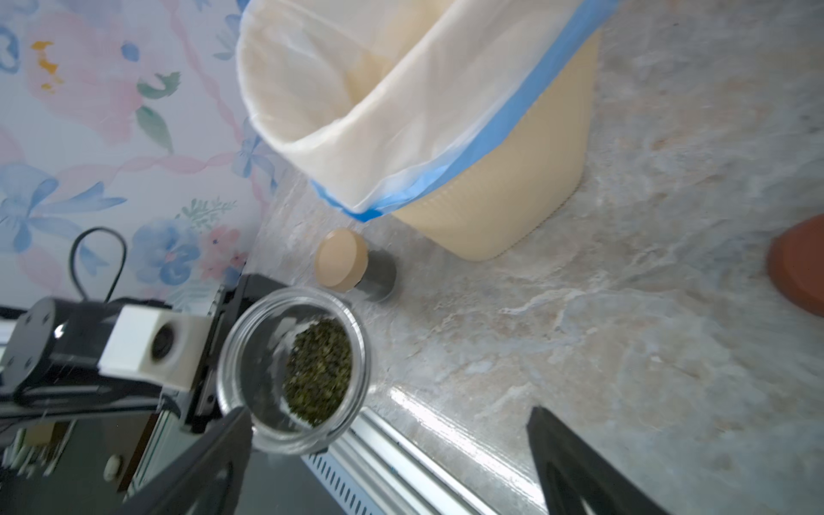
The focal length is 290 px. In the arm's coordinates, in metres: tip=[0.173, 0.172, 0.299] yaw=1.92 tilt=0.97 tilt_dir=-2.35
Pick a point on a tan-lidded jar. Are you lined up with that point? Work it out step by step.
Tan-lidded jar: at (353, 265)
Where the gripper would land if lowered vertically: (533, 393)
Gap right in the picture ~ -0.176 m
Gap up in the picture ~ 0.141 m
Picture right, in the arm's axes = (cos(yaw), sin(yaw)) = (cos(1.92), sin(1.92)) = (-0.342, 0.940)
Picture up, in the arm's axes = (-sin(yaw), cos(yaw)) = (-0.940, -0.342)
Move = gap right * picture right + gap up * picture up = -0.176 * (-0.342, 0.940) + 0.141 * (-0.940, -0.342) = (-0.072, -0.214) m
New position = tip + move = (0.173, 0.172) + (-0.072, -0.214) = (0.101, -0.042) m
Length of the move = sqrt((-0.072)**2 + (-0.214)**2) = 0.226 m
Lined up (within 0.02 m)? 0.226 >= 0.02, so no
